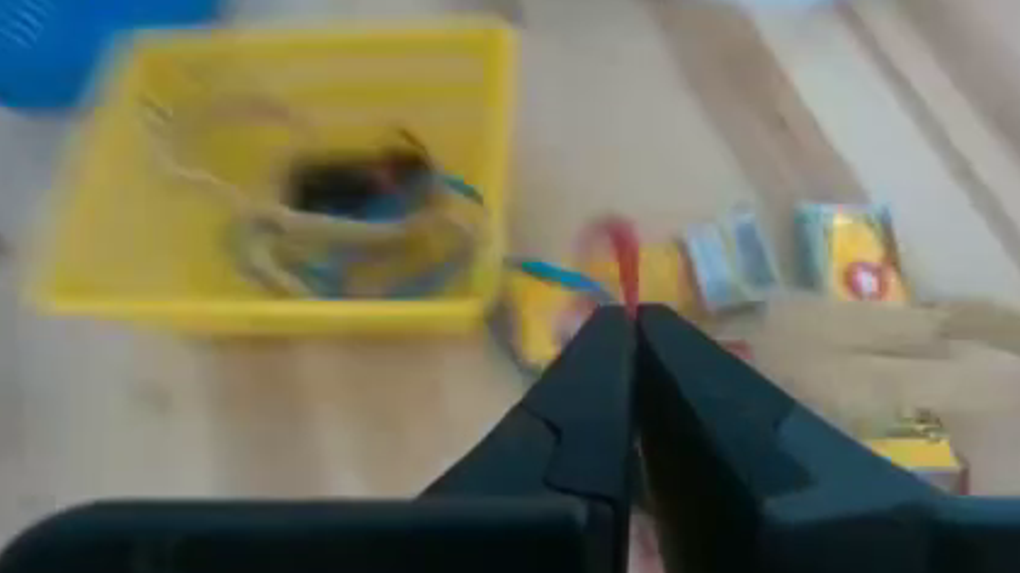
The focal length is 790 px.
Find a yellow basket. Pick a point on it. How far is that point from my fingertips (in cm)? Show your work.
Where the fingertips would meet: pixel (639, 339), depth ≈ 11.0 cm
Yellow basket: pixel (137, 265), depth ≈ 28.8 cm
Ahead = object depth − fingertip depth = 28.8 − 11.0 = 17.8 cm
Right of the fingertips ≈ -16.8 cm
Down from the fingertips ≈ 0.5 cm
Distance = √(ahead² + right² + down²) = √(17.8² + (-16.8)² + 0.5²) = 24.5 cm
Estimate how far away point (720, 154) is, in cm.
31.6
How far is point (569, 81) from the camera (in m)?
0.34
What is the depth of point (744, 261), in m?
0.27
